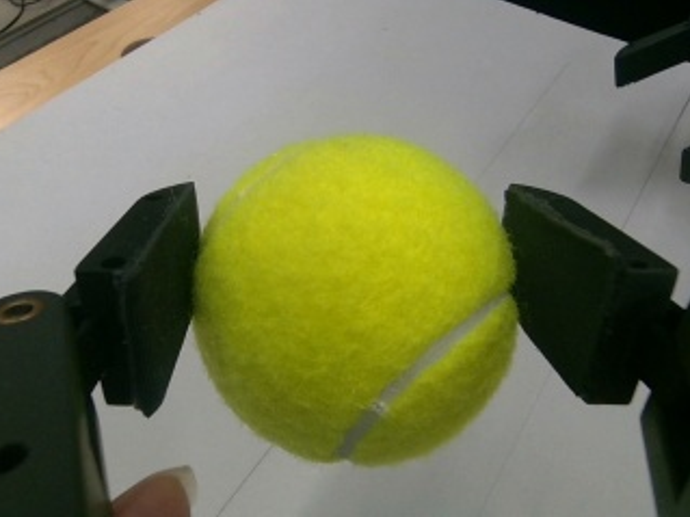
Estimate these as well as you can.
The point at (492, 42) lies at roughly 422 mm from the camera.
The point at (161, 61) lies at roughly 379 mm from the camera.
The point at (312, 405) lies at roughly 68 mm from the camera.
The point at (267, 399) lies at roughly 70 mm from the camera.
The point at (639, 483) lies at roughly 223 mm from the camera.
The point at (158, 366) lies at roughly 78 mm from the camera.
